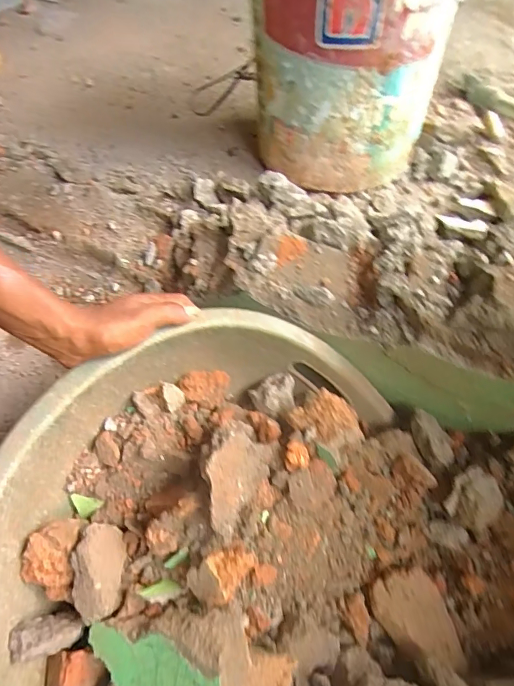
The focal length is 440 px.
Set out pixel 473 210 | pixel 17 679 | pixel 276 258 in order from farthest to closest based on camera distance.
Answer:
1. pixel 473 210
2. pixel 276 258
3. pixel 17 679

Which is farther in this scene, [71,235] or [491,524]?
[71,235]

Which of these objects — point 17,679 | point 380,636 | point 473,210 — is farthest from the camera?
point 473,210

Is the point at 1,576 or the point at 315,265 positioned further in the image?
the point at 315,265

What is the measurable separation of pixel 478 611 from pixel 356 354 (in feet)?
0.879

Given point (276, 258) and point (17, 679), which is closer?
point (17, 679)

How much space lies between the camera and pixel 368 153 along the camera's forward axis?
2.205 ft

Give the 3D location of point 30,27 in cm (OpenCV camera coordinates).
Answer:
(-56.5, -78.5, 110.4)

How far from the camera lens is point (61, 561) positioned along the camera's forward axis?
1.310ft

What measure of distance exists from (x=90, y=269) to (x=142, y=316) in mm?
343

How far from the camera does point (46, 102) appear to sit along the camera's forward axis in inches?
37.06

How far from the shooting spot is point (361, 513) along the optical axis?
1.435ft

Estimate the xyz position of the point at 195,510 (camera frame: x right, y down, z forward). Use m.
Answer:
(-0.056, 0.151, 0.400)

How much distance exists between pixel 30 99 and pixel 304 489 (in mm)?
1010

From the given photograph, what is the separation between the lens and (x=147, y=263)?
65.2 centimetres

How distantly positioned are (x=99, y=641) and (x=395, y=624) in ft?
0.841

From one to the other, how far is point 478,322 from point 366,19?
1.307 ft

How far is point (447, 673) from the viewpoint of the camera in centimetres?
35.2

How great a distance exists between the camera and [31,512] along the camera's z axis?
0.418 m

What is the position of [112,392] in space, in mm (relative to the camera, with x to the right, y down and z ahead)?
(-147, 50, 452)

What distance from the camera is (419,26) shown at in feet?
1.816

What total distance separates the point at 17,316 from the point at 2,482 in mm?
135

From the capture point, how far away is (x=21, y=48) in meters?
1.049
